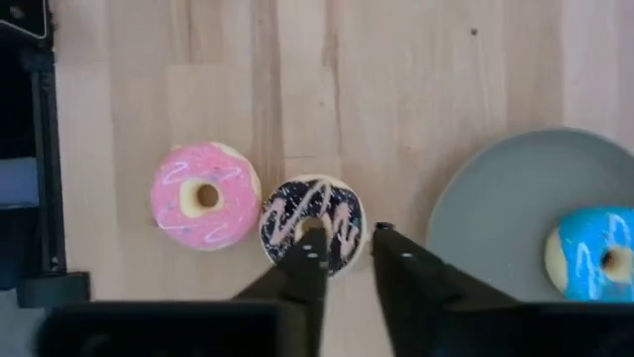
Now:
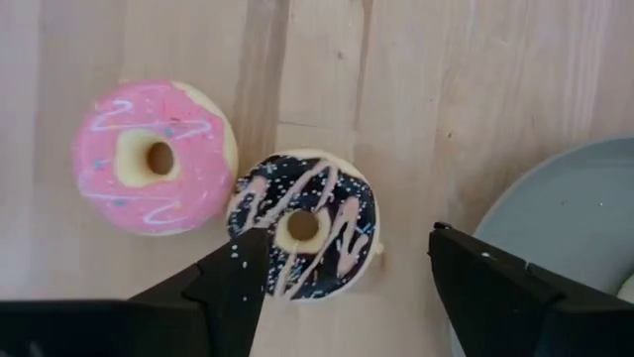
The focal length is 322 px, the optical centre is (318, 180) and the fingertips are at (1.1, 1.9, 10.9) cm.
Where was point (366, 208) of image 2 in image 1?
[354, 208]
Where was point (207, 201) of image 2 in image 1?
[245, 220]
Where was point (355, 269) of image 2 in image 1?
[352, 252]
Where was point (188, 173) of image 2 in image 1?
[230, 202]
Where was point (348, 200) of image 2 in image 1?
[340, 205]
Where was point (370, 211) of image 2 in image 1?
[357, 210]
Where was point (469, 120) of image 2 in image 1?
[420, 134]
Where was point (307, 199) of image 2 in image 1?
[313, 209]
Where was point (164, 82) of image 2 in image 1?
[206, 144]
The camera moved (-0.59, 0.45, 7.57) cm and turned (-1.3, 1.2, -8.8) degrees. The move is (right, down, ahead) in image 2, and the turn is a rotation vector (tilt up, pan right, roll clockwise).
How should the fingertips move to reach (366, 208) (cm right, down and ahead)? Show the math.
In image 1: (354, 208)
Lens distortion: small
With the camera's turn undone = (354, 208) rotated by (1.3, -1.2, 8.8) degrees = (343, 205)
Parallax in x = 343 - 366 = -23 px
Pixels from centre = 343 - 318 = 25 px
Depth = (focal length * move right - pixels from centre * move ahead) / parallax = (322 * (-0.59) - 25 * 7.57) / (-23) = (-189.98 - 189.25) / (-23) = -379.23 / (-23) = 16.5 cm
Right of the camera = (x - centre x) * depth / focal length = (366 - 318) * 16.5 / 322 = 2.5 cm
Down from the camera = (y - centre y) * depth / focal length = (208 - 180) * 16.5 / 322 = 1.4 cm
From the fingertips = (right, down, depth) - fingertips = (2.5, 1.4, 16.5) - (1.1, 1.9, 10.9) = (1.4, -0.5, 5.6) cm
Would the fingertips close on that exact spot? no
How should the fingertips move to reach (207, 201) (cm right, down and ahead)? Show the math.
In image 1: (245, 220)
Lens distortion: small
With the camera's turn undone = (245, 220) rotated by (1.3, -1.2, 8.8) degrees = (233, 201)
Parallax in x = 233 - 207 = 26 px
Pixels from centre = 233 - 318 = -85 px
Depth = (focal length * move right - pixels from centre * move ahead) / parallax = (322 * (-0.59) - (-85) * 7.57) / 26 = (-189.98 - (-643.45)) / 26 = 453.47 / 26 = 17.4 cm
Right of the camera = (x - centre x) * depth / focal length = (207 - 318) * 17.4 / 322 = -6.0 cm
Down from the camera = (y - centre y) * depth / focal length = (201 - 180) * 17.4 / 322 = 1.1 cm
From the fingertips = (right, down, depth) - fingertips = (-6.0, 1.1, 17.4) - (1.1, 1.9, 10.9) = (-7.1, -0.8, 6.5) cm
Would the fingertips close on that exact spot? no
